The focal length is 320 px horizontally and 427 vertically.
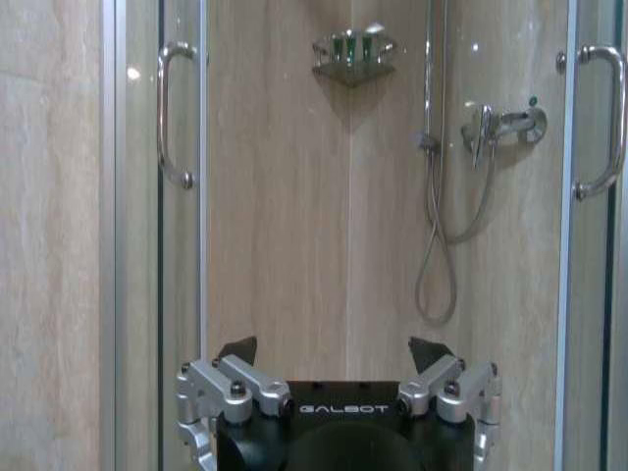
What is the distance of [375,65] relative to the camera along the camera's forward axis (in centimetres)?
117.8

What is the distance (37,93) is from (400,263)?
3.424 feet

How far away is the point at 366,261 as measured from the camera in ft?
4.07

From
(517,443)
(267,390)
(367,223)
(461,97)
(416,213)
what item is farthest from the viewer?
(367,223)

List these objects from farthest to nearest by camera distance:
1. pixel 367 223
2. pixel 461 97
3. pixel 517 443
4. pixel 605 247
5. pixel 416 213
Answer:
1. pixel 367 223
2. pixel 416 213
3. pixel 461 97
4. pixel 517 443
5. pixel 605 247

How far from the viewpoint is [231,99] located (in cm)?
97.8

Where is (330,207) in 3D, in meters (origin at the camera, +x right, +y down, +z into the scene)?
(0.053, -0.097, 1.254)

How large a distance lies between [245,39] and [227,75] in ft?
0.38

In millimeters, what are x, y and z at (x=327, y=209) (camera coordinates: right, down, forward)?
(41, -91, 1247)

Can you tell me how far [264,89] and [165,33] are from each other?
0.59m

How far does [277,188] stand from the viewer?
1.10 m

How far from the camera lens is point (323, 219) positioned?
4.046 feet

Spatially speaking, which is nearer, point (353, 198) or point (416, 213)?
point (416, 213)

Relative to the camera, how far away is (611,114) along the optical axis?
438mm

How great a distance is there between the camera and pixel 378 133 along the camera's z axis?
3.992 feet

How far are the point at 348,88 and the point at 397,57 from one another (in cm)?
22.0

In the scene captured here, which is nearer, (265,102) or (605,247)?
(605,247)

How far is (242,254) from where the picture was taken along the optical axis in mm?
1020

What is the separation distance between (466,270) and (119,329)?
37.65 inches

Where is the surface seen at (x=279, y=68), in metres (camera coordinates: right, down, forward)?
(-0.128, -0.441, 1.090)

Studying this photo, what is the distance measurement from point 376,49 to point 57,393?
120.3 cm

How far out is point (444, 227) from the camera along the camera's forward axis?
1.02 m

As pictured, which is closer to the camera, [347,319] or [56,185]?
[56,185]
